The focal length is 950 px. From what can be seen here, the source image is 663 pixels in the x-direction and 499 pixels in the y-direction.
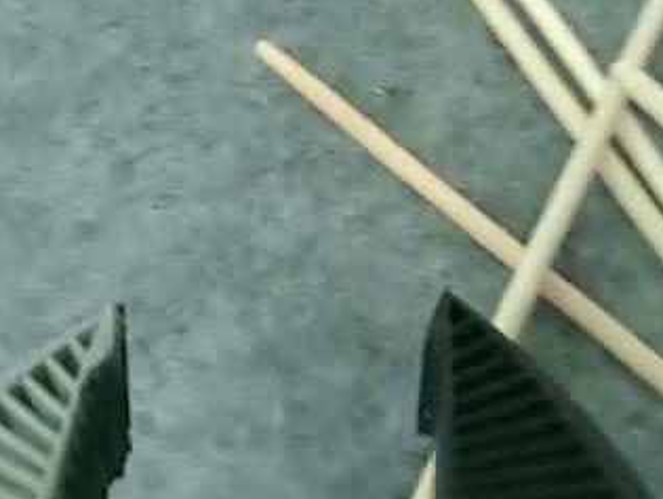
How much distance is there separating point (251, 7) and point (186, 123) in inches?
1.36

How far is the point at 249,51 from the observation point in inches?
8.73

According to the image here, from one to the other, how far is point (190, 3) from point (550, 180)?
0.312 ft

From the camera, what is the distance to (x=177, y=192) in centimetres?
21.0

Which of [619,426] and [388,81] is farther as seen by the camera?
[388,81]

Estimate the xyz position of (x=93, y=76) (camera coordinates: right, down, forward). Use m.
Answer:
(-0.057, -0.041, 0.222)

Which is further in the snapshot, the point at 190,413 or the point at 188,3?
the point at 188,3

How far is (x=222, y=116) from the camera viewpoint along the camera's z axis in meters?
0.216

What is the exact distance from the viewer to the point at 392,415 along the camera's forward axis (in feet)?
0.623

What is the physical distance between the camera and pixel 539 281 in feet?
0.635

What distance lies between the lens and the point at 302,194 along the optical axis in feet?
0.681

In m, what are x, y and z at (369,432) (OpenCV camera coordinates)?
(0.007, 0.035, 0.189)

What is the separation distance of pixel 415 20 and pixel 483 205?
49 mm

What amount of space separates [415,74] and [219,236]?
0.191 feet

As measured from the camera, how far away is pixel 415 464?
0.613 feet

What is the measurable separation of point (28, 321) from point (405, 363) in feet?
0.262

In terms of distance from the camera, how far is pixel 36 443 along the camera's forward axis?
98mm

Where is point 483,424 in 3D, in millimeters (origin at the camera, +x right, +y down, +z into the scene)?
(16, 18, 104)

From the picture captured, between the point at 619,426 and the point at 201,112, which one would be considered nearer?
the point at 619,426

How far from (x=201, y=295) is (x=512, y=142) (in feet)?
0.245

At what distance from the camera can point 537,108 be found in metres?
0.212
